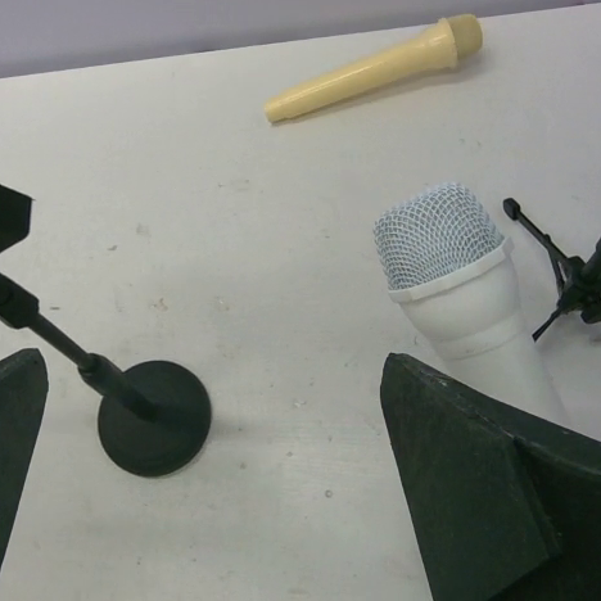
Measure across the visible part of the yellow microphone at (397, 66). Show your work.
Physical size ≈ 22.5 cm
Edge pixels: (282, 120), (480, 28)
Size in pixels = √((480 − 282)² + (120 − 28)²) = 218 px
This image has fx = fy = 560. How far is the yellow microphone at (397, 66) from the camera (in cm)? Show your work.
Distance = focal length × physical size / size in pixels = 560 × 22.5 / 218 = 57.8 cm
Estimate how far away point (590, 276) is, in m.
0.413
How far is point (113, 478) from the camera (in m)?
0.530
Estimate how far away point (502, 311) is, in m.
0.204
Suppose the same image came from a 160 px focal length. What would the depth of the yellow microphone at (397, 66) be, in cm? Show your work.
Distance = focal length × physical size / size in pixels = 160 × 22.5 / 218 = 16.5 cm
